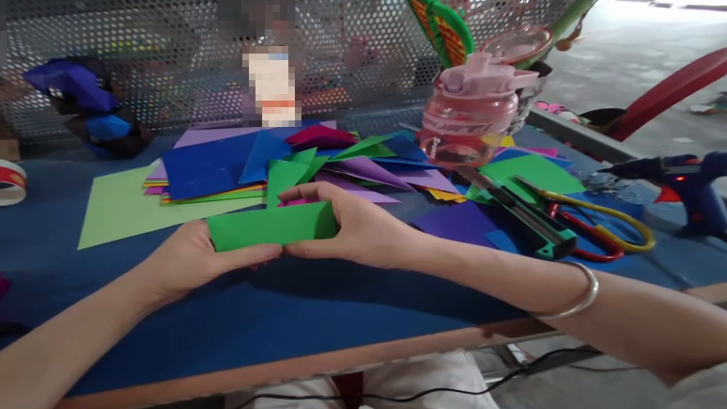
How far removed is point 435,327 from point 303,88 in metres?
0.653

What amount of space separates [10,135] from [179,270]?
58.3 cm

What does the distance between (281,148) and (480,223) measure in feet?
1.091

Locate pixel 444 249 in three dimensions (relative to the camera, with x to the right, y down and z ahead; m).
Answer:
(0.058, 0.044, 0.223)

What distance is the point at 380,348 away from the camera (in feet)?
0.753

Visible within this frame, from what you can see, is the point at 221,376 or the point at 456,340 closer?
the point at 221,376

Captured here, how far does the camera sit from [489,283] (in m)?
0.224

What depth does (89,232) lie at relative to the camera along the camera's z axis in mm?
326

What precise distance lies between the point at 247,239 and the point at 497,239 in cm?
26.3

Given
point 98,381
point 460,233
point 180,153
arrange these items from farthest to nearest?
point 180,153
point 460,233
point 98,381

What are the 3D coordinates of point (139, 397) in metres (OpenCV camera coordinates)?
(-0.169, 0.193, 0.186)

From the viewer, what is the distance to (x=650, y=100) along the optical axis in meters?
1.084

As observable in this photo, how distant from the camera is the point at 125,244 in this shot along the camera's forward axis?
1.036ft

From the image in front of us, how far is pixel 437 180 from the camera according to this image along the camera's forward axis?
0.413m

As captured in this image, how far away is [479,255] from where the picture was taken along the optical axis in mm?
224

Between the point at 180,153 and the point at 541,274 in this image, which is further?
the point at 180,153

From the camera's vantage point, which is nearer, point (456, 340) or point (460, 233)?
point (456, 340)

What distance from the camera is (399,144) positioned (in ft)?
1.553

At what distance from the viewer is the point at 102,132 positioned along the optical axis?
1.442 ft

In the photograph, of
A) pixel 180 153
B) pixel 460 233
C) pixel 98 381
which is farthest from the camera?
pixel 180 153

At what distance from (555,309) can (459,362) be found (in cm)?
35.7

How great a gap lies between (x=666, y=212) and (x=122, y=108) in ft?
2.591

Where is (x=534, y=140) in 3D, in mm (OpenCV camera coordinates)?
(274, -135, 542)
